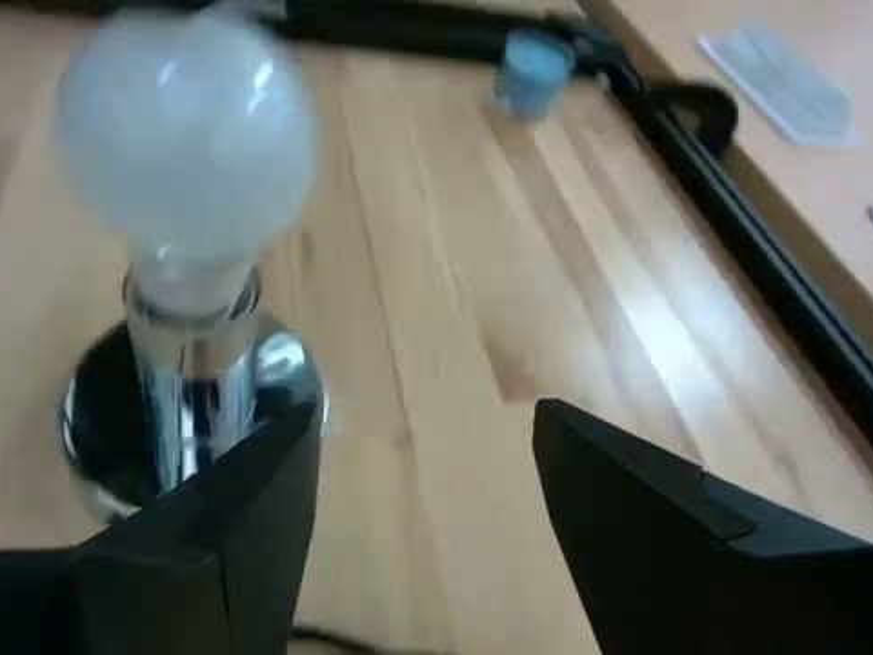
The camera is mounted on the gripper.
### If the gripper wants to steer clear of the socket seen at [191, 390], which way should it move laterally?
right

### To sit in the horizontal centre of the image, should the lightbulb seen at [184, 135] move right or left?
right

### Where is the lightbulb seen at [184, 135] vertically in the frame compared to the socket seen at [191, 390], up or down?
up

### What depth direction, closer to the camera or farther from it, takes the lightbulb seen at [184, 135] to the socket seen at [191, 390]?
farther

